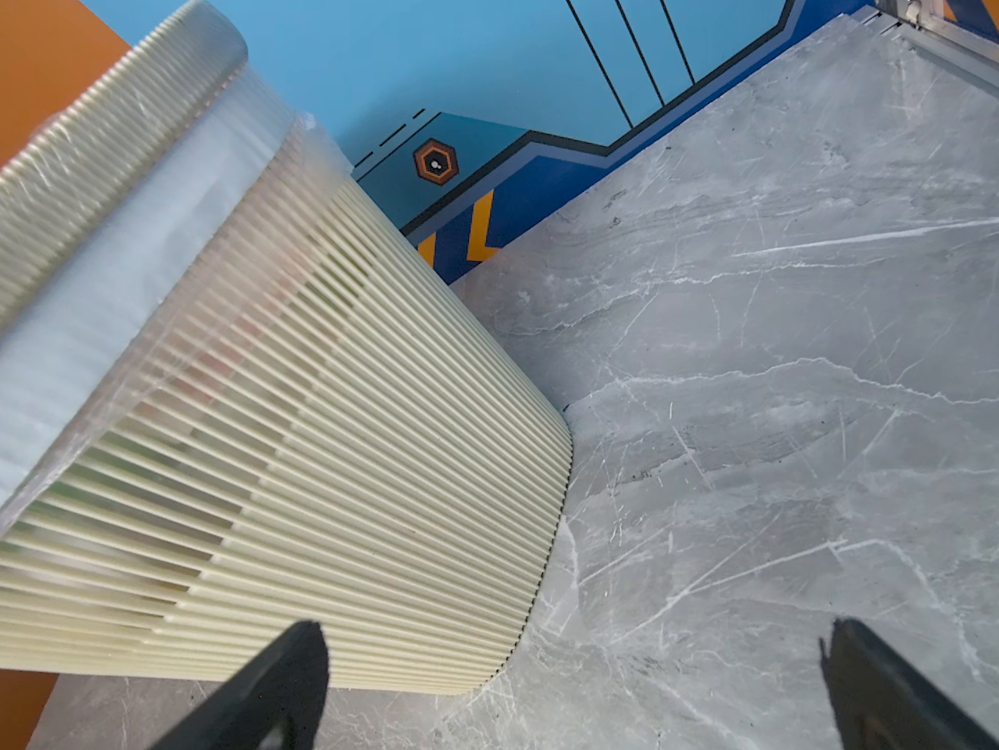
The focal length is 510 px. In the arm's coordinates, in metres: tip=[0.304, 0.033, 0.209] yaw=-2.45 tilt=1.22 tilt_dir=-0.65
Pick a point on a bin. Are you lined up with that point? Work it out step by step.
Bin: at (336, 466)
Spot straight below the gripper: (804, 733)
Gap right in the image ≈ -0.130 m
Gap up in the image ≈ 0.083 m
Image right, in the arm's axes = (cos(yaw), sin(yaw)) = (cos(-2.45), sin(-2.45)) = (-0.770, -0.638)
Image up, in the arm's axes = (-sin(yaw), cos(yaw)) = (0.638, -0.770)
Move = gap right · image right + gap up · image up = -0.130 · (-0.770, -0.638) + 0.083 · (0.638, -0.770) = (0.153, 0.019) m
Target = tip + move = (0.304, 0.033) + (0.153, 0.019) = (0.457, 0.052) m
Distance to move = √(0.153² + 0.019²) = 0.154 m
Lined up (within 0.02 m)? 0.154 ≥ 0.02, so no
